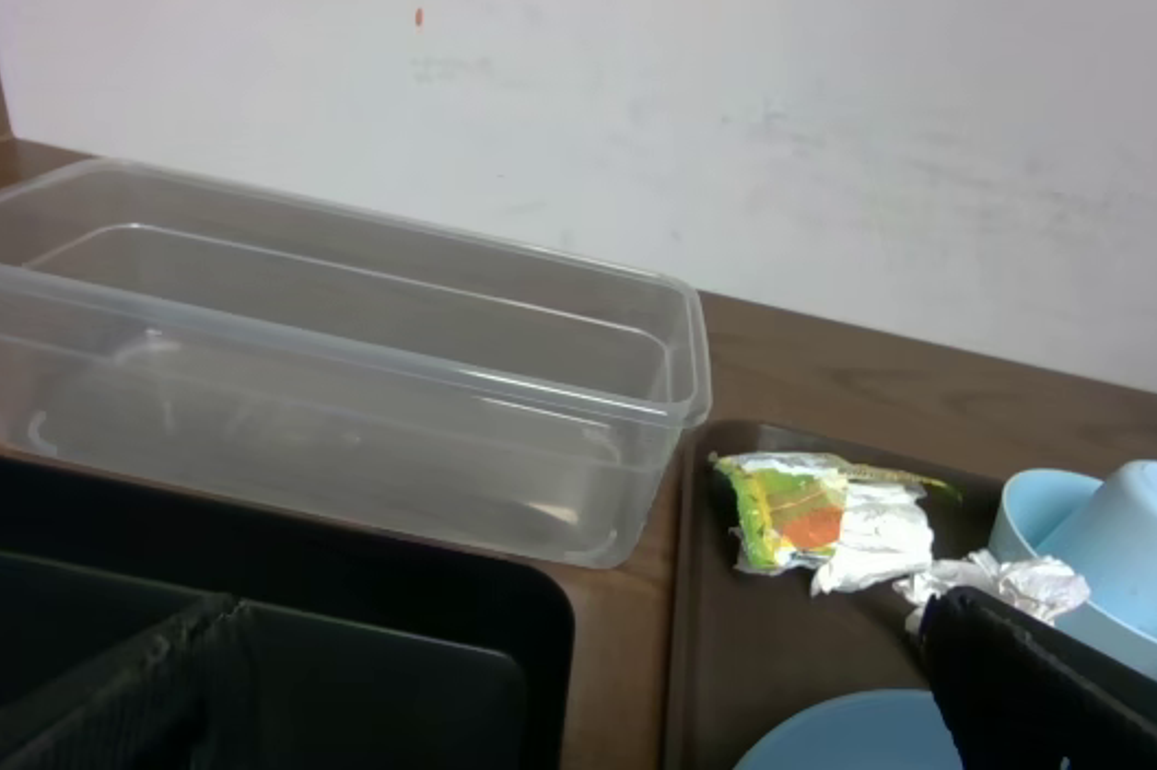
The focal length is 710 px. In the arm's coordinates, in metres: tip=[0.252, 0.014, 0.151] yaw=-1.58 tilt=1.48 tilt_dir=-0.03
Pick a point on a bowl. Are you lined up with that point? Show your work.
Bowl: pixel (1046, 493)
Spot straight below the gripper: below the image
Gap right in the image ≈ 0.269 m
Gap up in the image ≈ 0.218 m
Image right, in the arm's axes = (cos(yaw), sin(yaw)) = (cos(-1.58), sin(-1.58)) = (-0.009, -1.000)
Image up, in the arm's axes = (-sin(yaw), cos(yaw)) = (1.000, -0.009)
Move = gap right × image right + gap up × image up = 0.269 × (-0.009, -1.000) + 0.218 × (1.000, -0.009) = (0.216, -0.271) m
New position = tip + move = (0.252, 0.014) + (0.216, -0.271) = (0.468, -0.257) m
Distance to move = √(0.216² + (-0.271)²) = 0.347 m
Lined up (within 0.02 m)? 0.347 ≥ 0.02, so no
